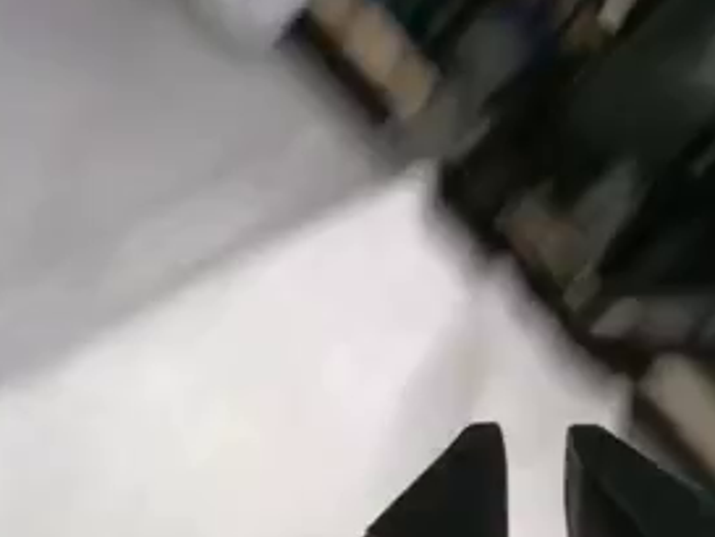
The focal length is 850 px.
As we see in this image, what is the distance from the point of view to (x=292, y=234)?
0.470 m

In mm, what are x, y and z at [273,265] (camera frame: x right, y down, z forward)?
(-41, -1, 441)

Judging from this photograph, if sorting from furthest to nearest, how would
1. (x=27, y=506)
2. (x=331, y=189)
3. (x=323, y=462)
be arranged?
(x=331, y=189) > (x=323, y=462) > (x=27, y=506)

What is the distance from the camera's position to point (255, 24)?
1.858 feet

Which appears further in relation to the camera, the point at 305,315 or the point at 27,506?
the point at 305,315

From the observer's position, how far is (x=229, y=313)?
395mm

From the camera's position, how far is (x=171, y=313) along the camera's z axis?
371mm

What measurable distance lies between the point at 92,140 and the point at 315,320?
13.4cm

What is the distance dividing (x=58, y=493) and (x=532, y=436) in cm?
30.7

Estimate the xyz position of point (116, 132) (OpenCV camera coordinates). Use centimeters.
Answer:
(-11.4, -6.5, 42.7)

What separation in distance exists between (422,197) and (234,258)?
0.215 m

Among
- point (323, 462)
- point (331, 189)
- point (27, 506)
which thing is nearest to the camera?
point (27, 506)

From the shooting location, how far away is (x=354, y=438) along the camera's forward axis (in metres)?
0.397

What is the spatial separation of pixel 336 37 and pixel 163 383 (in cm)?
38.7

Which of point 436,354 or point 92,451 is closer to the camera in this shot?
point 92,451

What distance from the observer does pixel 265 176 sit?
1.601ft

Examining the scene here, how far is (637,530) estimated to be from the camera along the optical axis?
0.071 meters

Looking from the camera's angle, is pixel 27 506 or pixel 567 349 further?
pixel 567 349

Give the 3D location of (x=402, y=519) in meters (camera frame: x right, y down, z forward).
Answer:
(0.004, 0.023, 0.077)

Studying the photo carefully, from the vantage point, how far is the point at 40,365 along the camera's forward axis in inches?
12.21

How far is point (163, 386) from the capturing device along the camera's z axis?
0.341 meters

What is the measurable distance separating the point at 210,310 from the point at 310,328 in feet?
0.194

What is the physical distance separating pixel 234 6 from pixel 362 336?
0.778ft
